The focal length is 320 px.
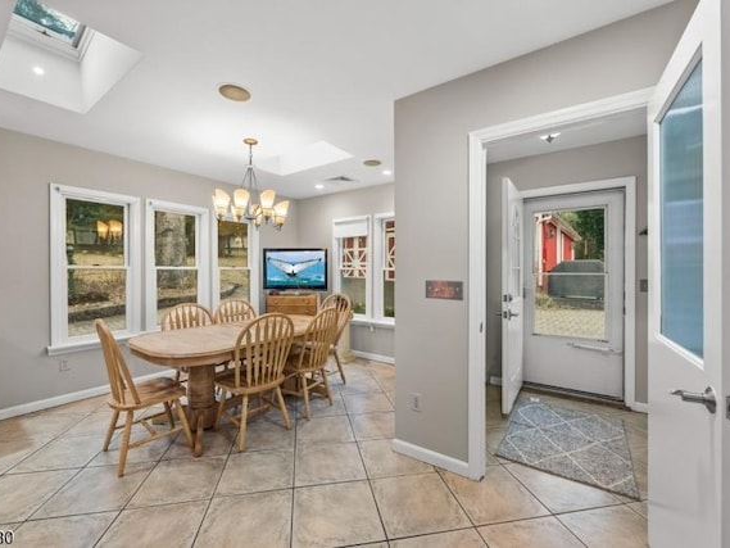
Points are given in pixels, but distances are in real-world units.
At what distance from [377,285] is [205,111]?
3.04 m

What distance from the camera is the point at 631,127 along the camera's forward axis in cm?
277

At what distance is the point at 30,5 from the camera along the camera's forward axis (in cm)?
195

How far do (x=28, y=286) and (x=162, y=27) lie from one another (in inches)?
108

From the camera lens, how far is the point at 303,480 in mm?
1934

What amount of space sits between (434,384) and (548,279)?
2160mm

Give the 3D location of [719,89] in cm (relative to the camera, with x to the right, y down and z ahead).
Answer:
(90, -47, 84)

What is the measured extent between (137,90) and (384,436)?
9.96 ft

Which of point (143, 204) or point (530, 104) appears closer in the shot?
point (530, 104)

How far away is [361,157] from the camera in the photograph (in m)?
3.40

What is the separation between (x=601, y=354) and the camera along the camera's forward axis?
10.5 ft

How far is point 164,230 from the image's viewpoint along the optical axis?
3.90 metres

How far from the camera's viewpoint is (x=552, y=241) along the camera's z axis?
352 centimetres

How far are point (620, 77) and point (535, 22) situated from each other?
0.48 m

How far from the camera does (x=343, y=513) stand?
66.1 inches

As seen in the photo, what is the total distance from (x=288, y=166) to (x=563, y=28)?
3.06 m

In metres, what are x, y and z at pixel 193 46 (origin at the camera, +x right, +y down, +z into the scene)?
(-0.94, -1.24, 1.71)

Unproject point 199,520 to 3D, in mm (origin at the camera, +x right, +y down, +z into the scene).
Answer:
(-851, 1262, 1607)

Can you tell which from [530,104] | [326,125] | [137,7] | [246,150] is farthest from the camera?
[246,150]

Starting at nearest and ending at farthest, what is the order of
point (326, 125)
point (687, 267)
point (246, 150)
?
point (687, 267) < point (326, 125) < point (246, 150)

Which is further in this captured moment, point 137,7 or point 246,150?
point 246,150

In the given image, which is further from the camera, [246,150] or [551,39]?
[246,150]

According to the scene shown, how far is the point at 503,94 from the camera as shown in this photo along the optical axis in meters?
1.87
